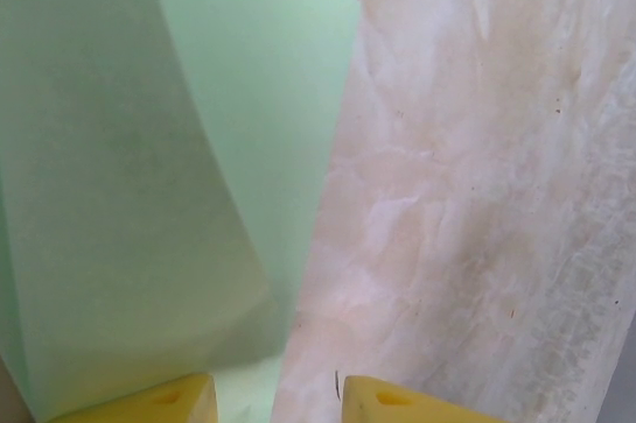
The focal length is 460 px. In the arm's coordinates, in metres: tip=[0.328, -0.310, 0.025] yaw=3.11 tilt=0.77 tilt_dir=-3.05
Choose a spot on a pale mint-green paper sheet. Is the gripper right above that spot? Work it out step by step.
Pale mint-green paper sheet: at (123, 96)
Where the gripper would land: (250, 375)
Gap right in the image ≈ -0.022 m
Gap up in the image ≈ 0.060 m
Image right, in the arm's axes = (cos(yaw), sin(yaw)) = (cos(3.11), sin(3.11)) = (-1.000, 0.032)
Image up, in the arm's axes = (-sin(yaw), cos(yaw)) = (-0.032, -1.000)
Move = gap right × image right + gap up × image up = -0.022 × (-1.000, 0.032) + 0.060 × (-0.032, -1.000) = (0.020, -0.061) m
New position = tip + move = (0.328, -0.310) + (0.020, -0.061) = (0.348, -0.371) m
Length of the move = √(0.020² + (-0.061)²) = 0.064 m
Lined up (within 0.02 m)? 0.064 ≥ 0.02, so no
